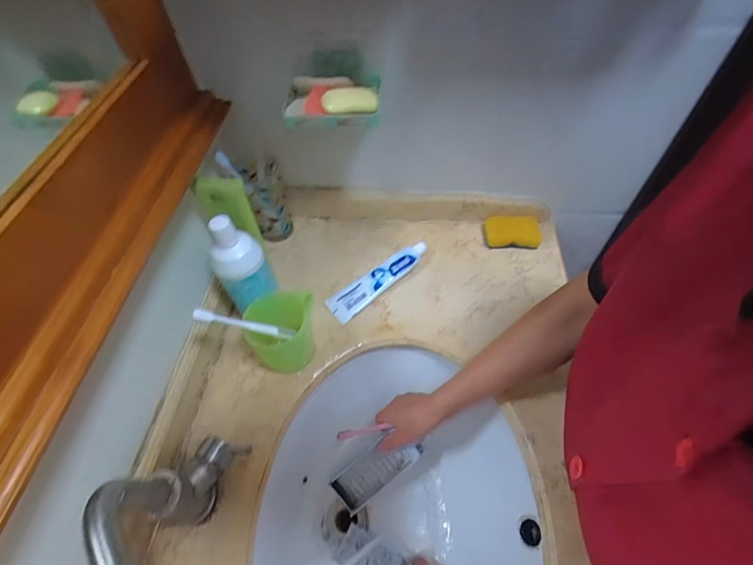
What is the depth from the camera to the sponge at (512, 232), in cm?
70.5
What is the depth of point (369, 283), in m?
0.636
